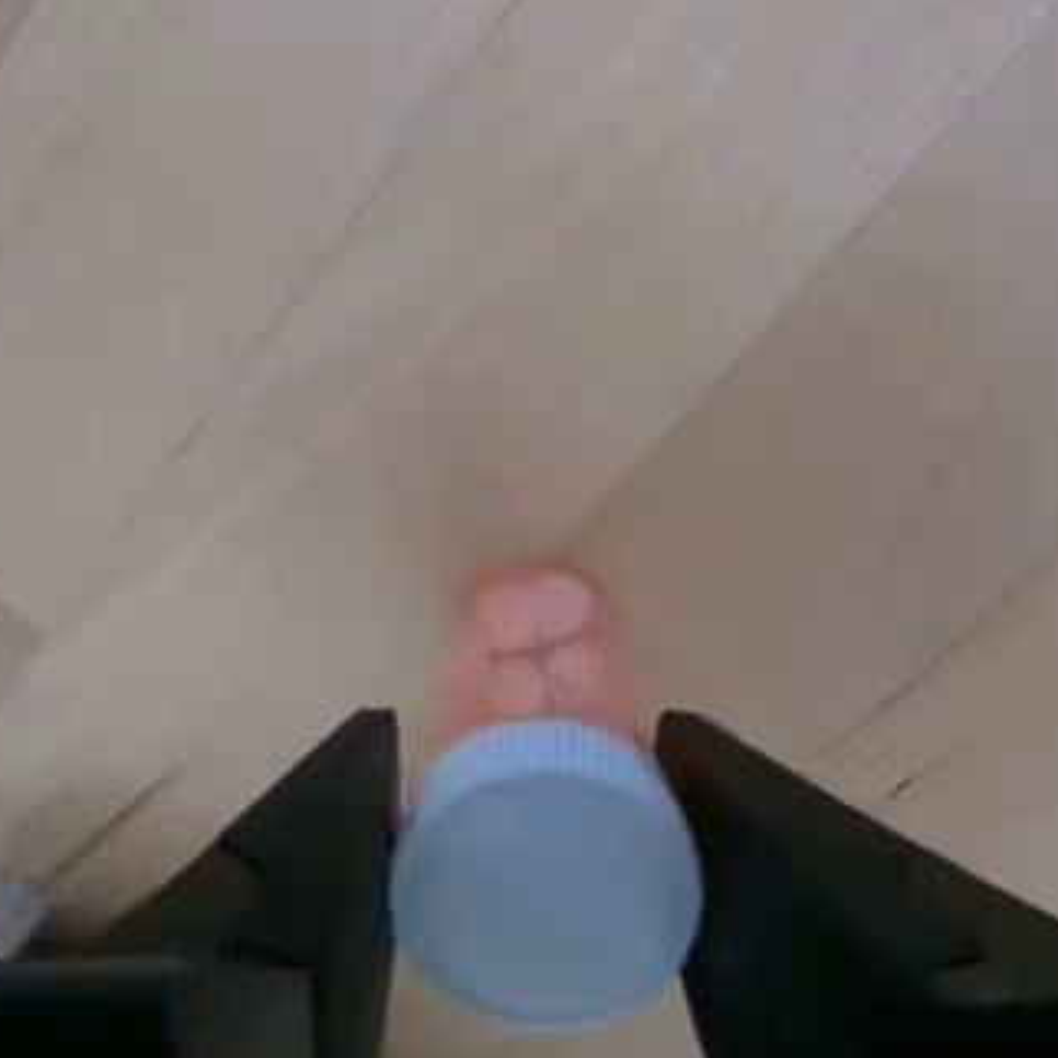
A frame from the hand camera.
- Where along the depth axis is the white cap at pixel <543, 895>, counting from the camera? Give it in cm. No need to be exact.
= 9
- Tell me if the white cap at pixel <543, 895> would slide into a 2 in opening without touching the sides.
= yes
